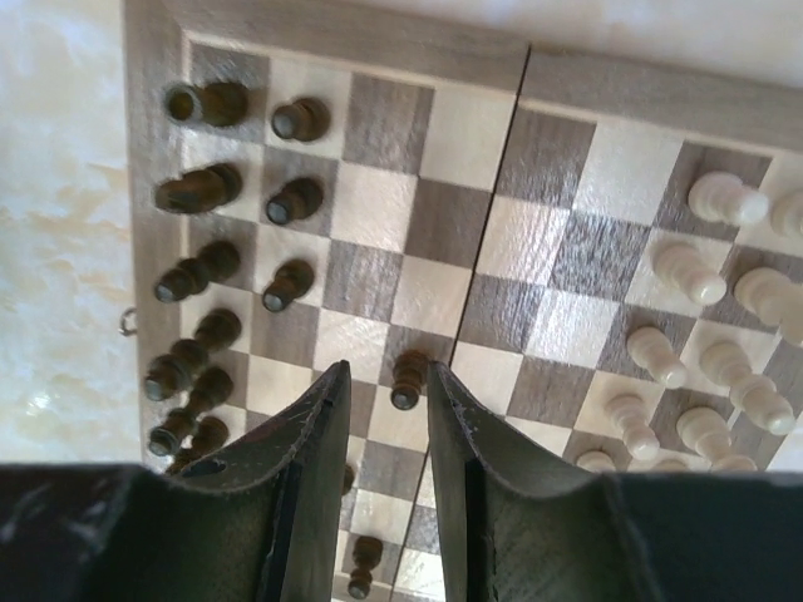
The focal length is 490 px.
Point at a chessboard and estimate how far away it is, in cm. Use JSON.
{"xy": [506, 182], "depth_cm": 17.8}
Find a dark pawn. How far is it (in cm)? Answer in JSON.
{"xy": [294, 279], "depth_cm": 19.1}
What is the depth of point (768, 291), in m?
0.167
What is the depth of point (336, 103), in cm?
17.6
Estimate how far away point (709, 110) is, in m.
0.162
